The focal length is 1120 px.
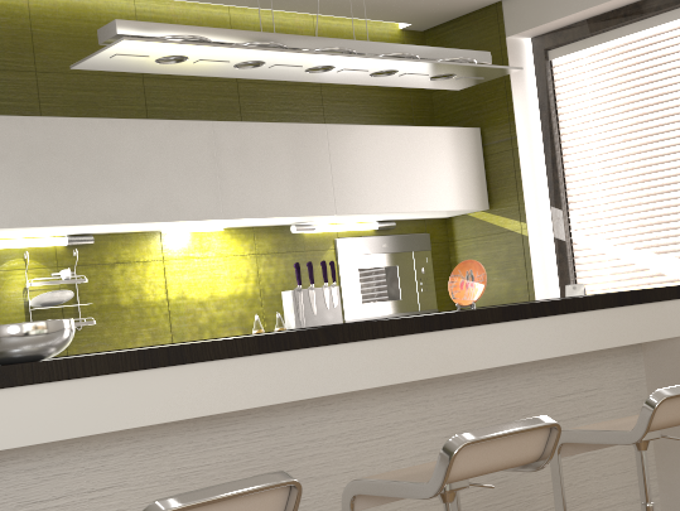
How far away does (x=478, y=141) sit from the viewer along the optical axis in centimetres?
595

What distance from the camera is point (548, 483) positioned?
407 centimetres

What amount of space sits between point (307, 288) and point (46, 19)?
5.79 ft

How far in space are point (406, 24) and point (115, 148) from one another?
216cm

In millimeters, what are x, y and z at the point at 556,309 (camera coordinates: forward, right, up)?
(3884, 745, -188)

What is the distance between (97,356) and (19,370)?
21 cm

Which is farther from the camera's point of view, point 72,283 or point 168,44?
point 72,283

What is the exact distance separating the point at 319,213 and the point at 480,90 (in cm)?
133

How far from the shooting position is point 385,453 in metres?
3.58

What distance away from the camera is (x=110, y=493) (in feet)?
9.64

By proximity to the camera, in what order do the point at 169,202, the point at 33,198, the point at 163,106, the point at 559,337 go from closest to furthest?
the point at 559,337 → the point at 33,198 → the point at 169,202 → the point at 163,106

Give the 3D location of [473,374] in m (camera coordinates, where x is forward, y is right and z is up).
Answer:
(3.89, 0.46, -0.41)

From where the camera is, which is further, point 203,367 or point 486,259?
point 486,259

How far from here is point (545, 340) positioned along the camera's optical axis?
384 cm

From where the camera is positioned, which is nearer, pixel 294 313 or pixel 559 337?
pixel 559 337

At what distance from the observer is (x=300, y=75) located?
382cm

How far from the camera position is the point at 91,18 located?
194 inches

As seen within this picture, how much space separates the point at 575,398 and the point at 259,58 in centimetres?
177

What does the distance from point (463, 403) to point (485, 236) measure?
2267 mm

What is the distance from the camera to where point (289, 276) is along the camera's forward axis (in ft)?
17.9

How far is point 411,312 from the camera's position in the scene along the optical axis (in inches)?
234

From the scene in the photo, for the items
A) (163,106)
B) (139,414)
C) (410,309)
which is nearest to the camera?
(139,414)

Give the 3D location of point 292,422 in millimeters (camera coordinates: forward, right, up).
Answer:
(3357, -145, -503)
